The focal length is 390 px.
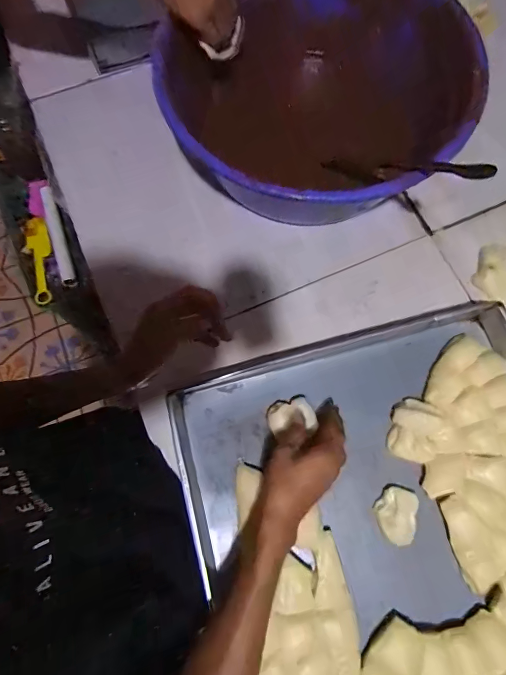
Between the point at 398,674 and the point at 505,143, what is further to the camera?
the point at 505,143

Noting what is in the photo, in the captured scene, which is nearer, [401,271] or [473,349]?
[473,349]

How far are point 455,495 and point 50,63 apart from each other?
95.0cm

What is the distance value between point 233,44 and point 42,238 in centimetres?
52.4

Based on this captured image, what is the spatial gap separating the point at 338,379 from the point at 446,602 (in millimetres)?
286

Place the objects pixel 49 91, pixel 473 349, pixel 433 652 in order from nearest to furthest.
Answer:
pixel 433 652, pixel 473 349, pixel 49 91

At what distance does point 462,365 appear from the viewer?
1.689ft

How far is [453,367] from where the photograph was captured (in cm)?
51.6

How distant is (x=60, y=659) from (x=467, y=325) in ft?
2.003

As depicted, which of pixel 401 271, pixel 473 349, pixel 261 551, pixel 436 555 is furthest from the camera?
pixel 401 271

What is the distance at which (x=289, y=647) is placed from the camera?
432 mm

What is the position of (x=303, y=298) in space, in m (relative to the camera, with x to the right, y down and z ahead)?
(0.075, -0.058, 0.575)

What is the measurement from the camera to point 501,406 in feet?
1.635

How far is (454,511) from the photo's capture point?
475 mm

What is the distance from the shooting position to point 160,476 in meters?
0.492

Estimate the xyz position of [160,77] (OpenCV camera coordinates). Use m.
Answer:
(-0.160, -0.448, 0.667)

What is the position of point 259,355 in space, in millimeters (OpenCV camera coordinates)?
(9, 25, 543)

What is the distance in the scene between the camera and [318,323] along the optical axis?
562 mm

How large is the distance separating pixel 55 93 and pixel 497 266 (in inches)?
31.66

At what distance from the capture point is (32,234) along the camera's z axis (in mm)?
814

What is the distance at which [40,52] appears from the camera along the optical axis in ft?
2.237

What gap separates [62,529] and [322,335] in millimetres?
405

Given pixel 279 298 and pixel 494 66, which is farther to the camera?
pixel 494 66
